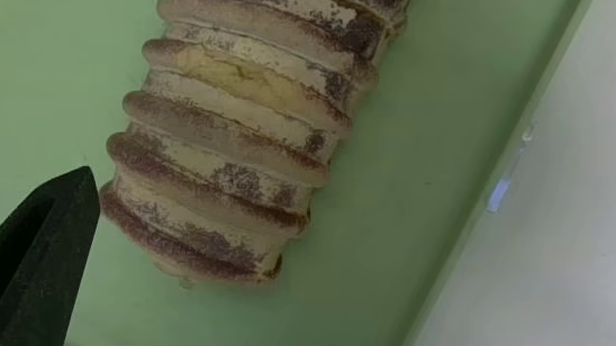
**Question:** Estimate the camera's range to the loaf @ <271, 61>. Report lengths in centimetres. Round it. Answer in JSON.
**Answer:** {"answer_cm": 20}

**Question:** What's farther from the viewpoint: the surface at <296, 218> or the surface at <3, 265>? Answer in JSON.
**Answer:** {"answer": "surface at <296, 218>"}

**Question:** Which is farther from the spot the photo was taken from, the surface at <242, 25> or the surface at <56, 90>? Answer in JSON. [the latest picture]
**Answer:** {"answer": "surface at <56, 90>"}

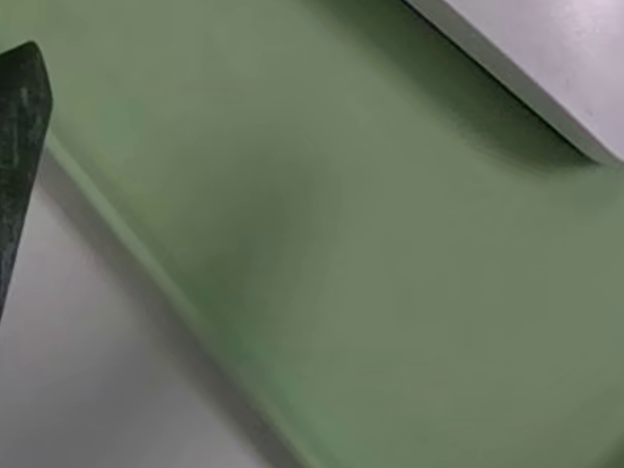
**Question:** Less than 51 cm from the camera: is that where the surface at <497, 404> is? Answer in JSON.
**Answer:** {"answer": true}

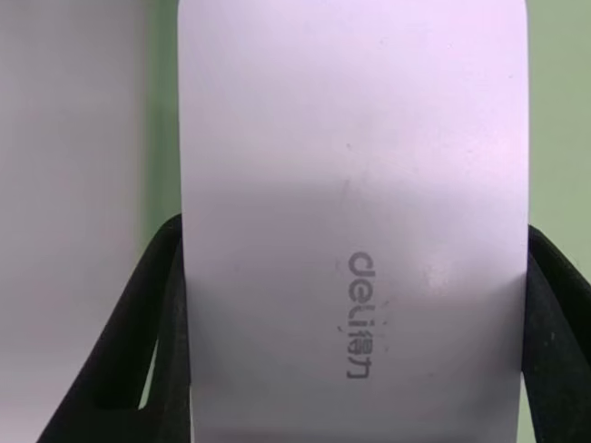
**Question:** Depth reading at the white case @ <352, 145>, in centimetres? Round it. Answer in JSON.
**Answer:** {"answer_cm": 11}

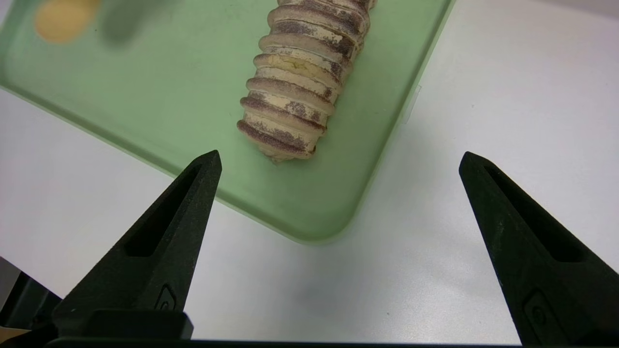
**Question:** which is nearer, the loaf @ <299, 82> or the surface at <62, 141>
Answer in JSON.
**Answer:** {"answer": "loaf @ <299, 82>"}

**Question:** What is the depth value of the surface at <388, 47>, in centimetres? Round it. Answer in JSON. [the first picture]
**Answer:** {"answer_cm": 24}

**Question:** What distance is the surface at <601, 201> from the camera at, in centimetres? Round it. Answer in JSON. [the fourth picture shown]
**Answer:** {"answer_cm": 20}

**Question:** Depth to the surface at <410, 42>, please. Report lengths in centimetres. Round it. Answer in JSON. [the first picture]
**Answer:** {"answer_cm": 24}

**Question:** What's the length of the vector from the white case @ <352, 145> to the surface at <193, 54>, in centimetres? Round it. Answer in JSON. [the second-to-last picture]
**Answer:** {"answer_cm": 3}

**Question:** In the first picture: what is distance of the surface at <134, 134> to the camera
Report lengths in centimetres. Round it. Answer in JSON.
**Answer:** {"answer_cm": 21}

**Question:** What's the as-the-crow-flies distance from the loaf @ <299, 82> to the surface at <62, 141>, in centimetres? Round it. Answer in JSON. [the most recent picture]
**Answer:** {"answer_cm": 24}

